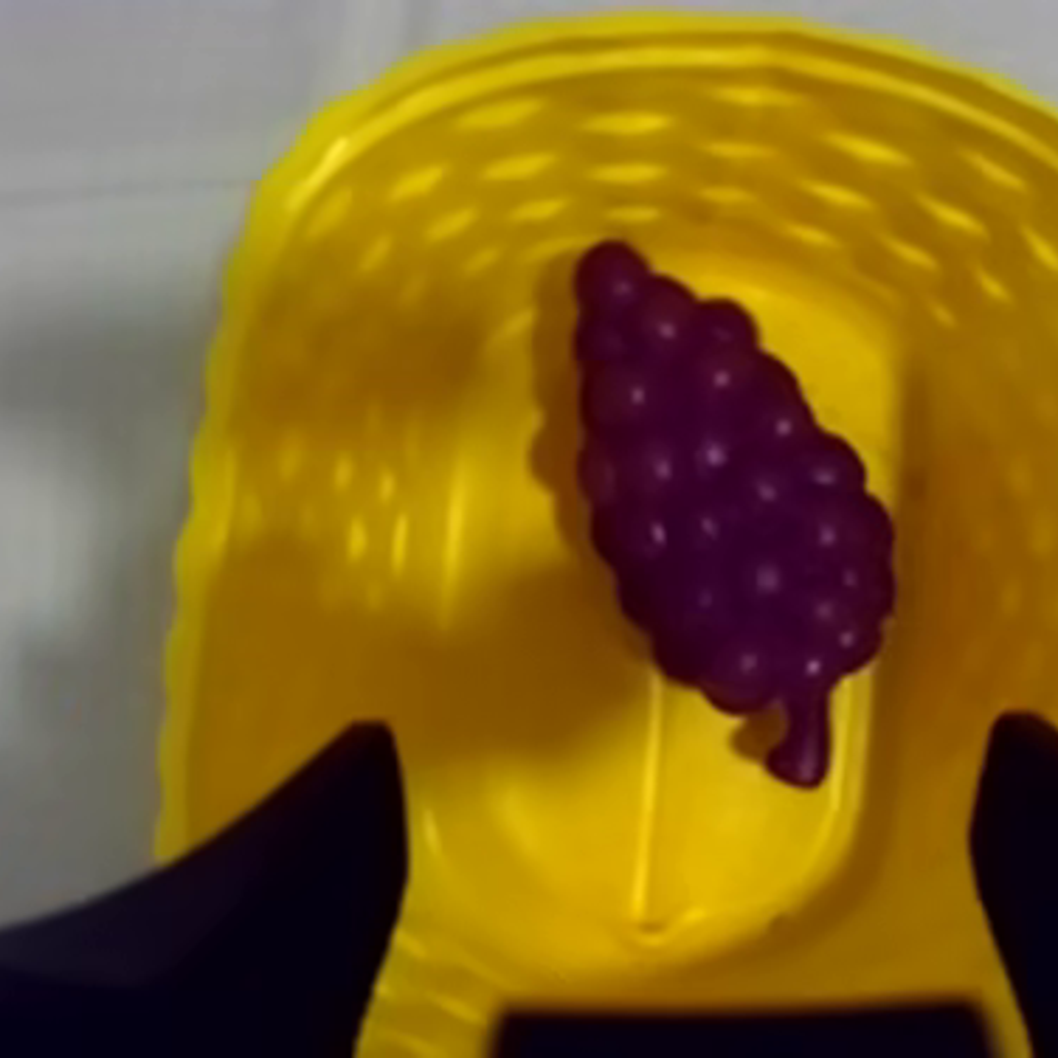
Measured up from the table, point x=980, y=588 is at 0.03 metres.
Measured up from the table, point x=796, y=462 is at 0.04 metres.
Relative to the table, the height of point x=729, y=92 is 0.09 metres.
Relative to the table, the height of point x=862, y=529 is 0.04 metres.
